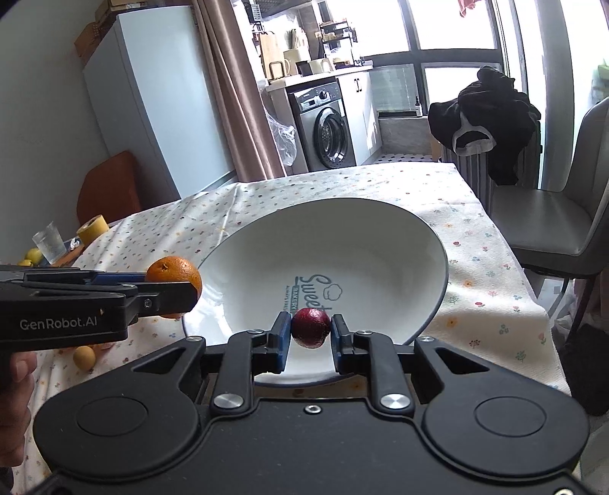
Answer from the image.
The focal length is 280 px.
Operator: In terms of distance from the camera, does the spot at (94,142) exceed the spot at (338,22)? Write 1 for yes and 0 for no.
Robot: 0
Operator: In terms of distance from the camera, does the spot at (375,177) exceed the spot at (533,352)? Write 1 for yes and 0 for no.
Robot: 1
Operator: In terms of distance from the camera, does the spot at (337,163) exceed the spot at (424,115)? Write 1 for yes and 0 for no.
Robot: 0
